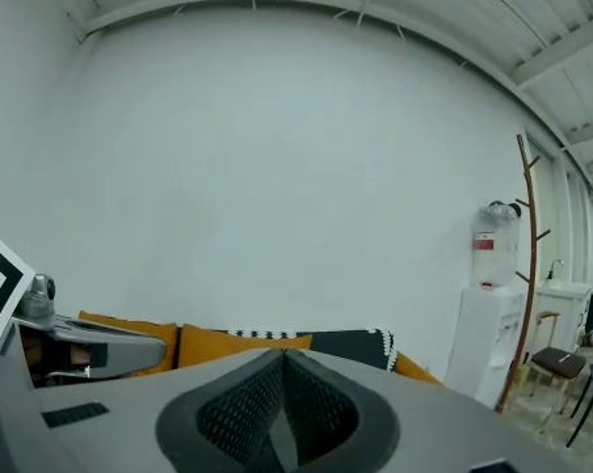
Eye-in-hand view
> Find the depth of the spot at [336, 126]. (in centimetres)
99.7 centimetres
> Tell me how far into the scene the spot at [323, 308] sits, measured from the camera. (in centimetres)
89.6 centimetres
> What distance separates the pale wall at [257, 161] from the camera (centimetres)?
92.3 centimetres
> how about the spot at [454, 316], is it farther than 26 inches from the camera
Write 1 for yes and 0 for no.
1
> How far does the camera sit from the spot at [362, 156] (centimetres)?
99.8 centimetres
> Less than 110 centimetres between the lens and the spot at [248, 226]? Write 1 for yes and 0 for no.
1
